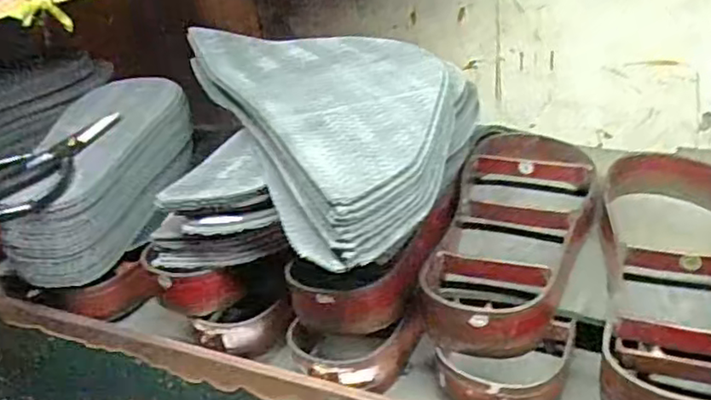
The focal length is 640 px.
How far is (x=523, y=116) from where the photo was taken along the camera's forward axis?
1.56m

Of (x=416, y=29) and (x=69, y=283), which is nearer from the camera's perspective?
(x=69, y=283)

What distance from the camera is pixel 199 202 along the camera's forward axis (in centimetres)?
44.3

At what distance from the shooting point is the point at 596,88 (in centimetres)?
149.6

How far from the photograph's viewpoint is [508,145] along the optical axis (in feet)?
2.00

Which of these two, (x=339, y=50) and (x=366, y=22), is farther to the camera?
(x=366, y=22)

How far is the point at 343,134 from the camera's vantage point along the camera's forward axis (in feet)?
1.37

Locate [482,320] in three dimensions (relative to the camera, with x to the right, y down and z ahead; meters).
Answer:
(0.080, 0.076, 0.399)

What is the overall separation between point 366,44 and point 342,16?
3.703 ft

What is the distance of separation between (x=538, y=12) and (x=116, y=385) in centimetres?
124.2

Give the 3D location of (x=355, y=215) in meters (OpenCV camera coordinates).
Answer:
(0.000, 0.009, 0.361)

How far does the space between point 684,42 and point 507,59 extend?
377 mm

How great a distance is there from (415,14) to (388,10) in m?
0.07

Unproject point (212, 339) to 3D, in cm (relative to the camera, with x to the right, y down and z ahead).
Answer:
(-11.2, 11.0, 50.2)

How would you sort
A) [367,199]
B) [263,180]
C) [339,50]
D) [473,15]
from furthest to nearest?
[473,15]
[339,50]
[263,180]
[367,199]

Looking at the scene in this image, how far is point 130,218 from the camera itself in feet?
1.96

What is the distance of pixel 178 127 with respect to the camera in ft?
2.21

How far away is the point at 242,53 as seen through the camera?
0.61 m

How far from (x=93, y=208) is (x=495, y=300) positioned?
1.125 ft

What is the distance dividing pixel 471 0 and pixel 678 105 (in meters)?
0.53

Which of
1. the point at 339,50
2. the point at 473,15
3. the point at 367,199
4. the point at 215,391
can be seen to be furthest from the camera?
the point at 473,15

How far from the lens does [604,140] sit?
1.53m

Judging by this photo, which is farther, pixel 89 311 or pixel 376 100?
pixel 89 311
